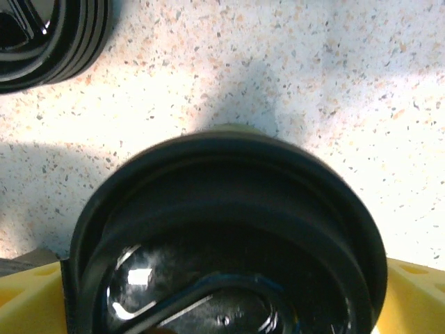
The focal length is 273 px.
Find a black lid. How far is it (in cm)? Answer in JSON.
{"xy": [230, 250], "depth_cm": 5.9}
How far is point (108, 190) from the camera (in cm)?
6.7
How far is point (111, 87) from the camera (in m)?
0.167
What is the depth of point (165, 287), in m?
0.064
